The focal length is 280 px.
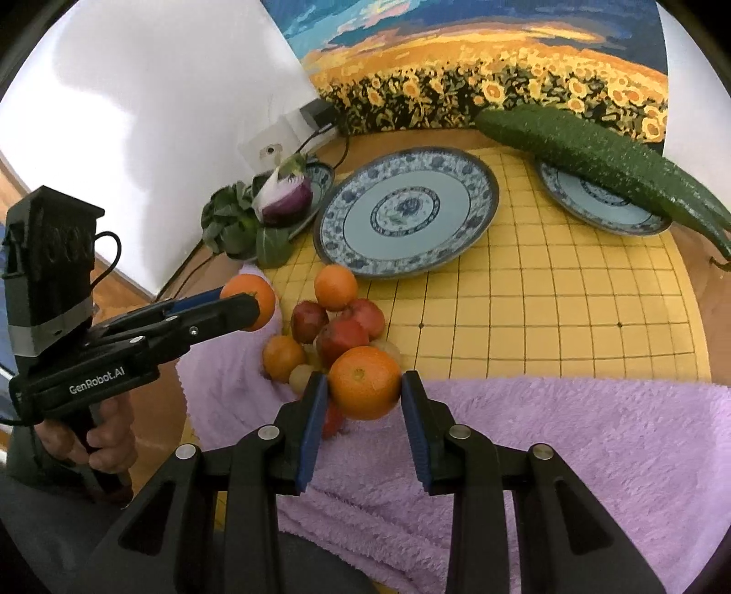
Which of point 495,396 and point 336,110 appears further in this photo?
point 336,110

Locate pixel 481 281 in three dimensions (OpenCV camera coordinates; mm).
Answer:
(83, -17, 189)

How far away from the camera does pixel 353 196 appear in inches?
11.45

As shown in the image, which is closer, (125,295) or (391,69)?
(391,69)

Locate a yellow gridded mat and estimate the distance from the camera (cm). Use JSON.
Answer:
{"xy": [548, 310], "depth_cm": 15.7}

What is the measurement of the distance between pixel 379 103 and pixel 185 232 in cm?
40.1

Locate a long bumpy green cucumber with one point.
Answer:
[589, 151]

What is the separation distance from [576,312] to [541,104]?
9.87 inches

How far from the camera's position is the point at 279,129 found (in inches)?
15.34

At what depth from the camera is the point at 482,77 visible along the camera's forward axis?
8.81 inches

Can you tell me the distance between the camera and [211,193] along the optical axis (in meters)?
0.41

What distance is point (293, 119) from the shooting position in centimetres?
38.7

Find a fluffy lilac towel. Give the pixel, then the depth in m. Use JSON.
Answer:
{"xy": [570, 448], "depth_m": 0.104}

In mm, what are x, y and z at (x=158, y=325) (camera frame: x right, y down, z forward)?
(-98, 9, 106)

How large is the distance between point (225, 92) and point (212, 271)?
29.5 centimetres

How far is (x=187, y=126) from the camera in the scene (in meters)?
0.31

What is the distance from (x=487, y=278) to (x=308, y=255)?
0.587 ft

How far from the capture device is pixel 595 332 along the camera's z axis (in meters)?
0.13

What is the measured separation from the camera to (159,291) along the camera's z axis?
0.46 m

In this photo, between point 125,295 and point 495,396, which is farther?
point 125,295
